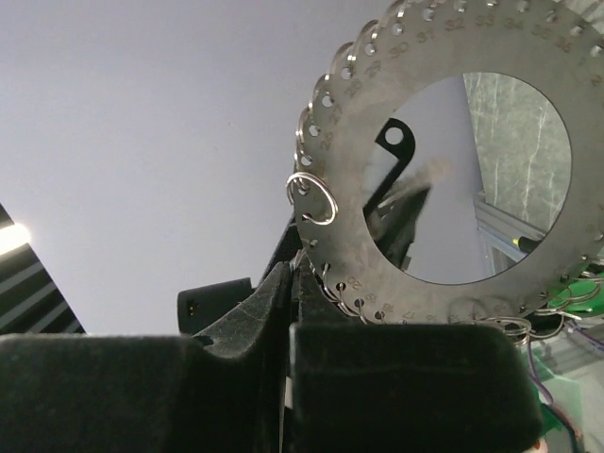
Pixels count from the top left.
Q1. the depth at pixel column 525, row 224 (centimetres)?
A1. 61.4 centimetres

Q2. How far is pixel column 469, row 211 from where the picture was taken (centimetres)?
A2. 77.3 centimetres

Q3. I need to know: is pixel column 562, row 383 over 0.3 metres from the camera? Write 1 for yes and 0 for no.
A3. 1

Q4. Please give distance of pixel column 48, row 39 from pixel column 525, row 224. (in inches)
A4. 32.7 inches

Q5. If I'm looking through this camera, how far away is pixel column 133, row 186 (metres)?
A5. 0.678 metres

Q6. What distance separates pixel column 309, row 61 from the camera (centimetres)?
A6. 64.1 centimetres

